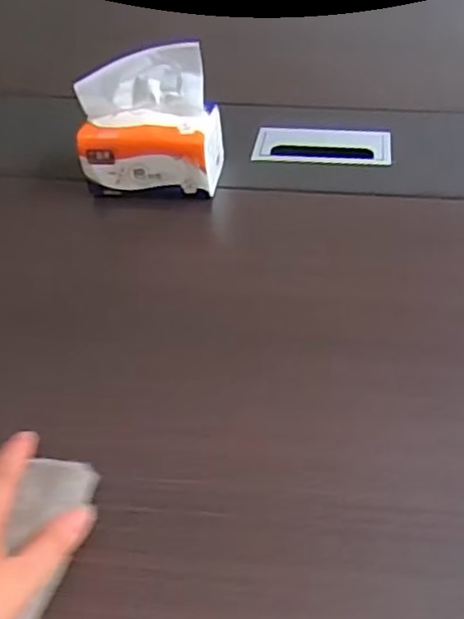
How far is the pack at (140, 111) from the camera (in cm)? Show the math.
Endpoints: (189, 41), (189, 195)
Actual span ≈ 15.4 cm
Span in the image = 195 − 41 = 154 px
Focal length ≈ 640 px
Depth = focal length × actual span ÷ span in the image = 640 × 15.4 ÷ 154 = 64.0 cm
